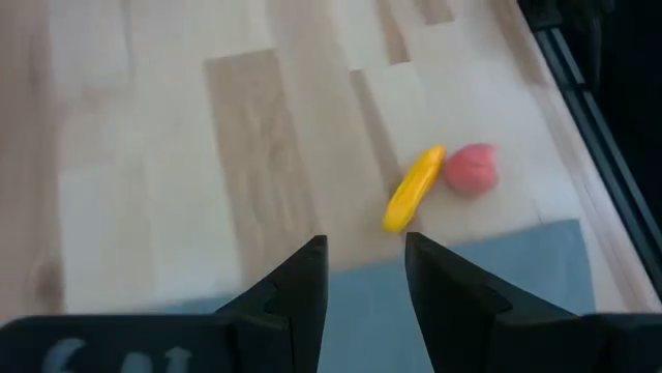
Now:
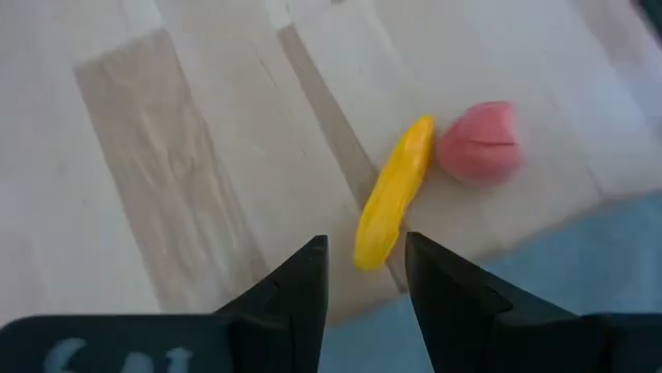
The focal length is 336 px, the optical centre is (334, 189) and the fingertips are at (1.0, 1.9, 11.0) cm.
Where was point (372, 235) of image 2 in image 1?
[395, 214]
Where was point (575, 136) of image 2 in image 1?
[528, 175]
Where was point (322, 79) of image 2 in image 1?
[375, 108]
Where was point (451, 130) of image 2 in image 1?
[454, 156]
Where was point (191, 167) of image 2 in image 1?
[277, 145]
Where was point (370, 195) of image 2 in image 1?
[397, 190]
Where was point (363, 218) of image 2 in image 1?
[390, 203]
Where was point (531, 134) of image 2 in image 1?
[503, 166]
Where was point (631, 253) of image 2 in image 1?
[553, 256]
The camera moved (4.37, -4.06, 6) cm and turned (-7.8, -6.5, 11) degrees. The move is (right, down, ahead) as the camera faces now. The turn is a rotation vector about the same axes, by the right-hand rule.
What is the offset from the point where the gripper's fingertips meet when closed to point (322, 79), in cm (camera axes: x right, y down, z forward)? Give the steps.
In image 1: (375, 108)
Lens distortion: small
Without the rotation = (375, 108) rotated by (7.8, 6.5, -11) degrees = (395, 45)
Parallax in x = 395 − 322 = 73 px
Pixels from centre = 395 − 334 = 61 px
Depth = (focal length × move right − pixels from centre × move ahead) ÷ parallax = (336 × 4.37 − 61 × 6) ÷ 73 = (1468.32 − 366) ÷ 73 = 1102.32 ÷ 73 = 15.1 cm
Right of the camera = (x − centre x) × depth ÷ focal length = (322 − 334) × 15.1 ÷ 336 = -0.5 cm
Down from the camera = (y − centre y) × depth ÷ focal length = (79 − 189) × 15.1 ÷ 336 = -4.9 cm
From the fingertips = (right, down, depth) − fingertips = (-0.5, -4.9, 15.1) − (1.0, 1.9, 11.0) = (-1.5, -6.8, 4.1) cm
If I closed now, would that point be between the fingertips? no
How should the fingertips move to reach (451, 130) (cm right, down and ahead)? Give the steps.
In image 1: (454, 156)
Lens distortion: small
Without the rotation = (454, 156) rotated by (7.8, 6.5, -11) degrees = (489, 78)
Parallax in y = 78 − 130 = -52 px
Pixels from centre = 78 − 189 = -111 px
Depth = (focal length × move down − pixels from centre × move ahead) ÷ parallax = (336 × (-4.06) − (-111) × 6) ÷ (-52) = (-1364.16 − (-666)) ÷ (-52) = -698.16 ÷ (-52) = 13.4 cm
Right of the camera = (x − centre x) × depth ÷ focal length = (451 − 334) × 13.4 ÷ 336 = 4.7 cm
Down from the camera = (y − centre y) × depth ÷ focal length = (130 − 189) × 13.4 ÷ 336 = -2.4 cm
From the fingertips = (right, down, depth) − fingertips = (4.7, -2.4, 13.4) − (1.0, 1.9, 11.0) = (3.7, -4.3, 2.4) cm
If I closed now, would that point be between the fingertips? no
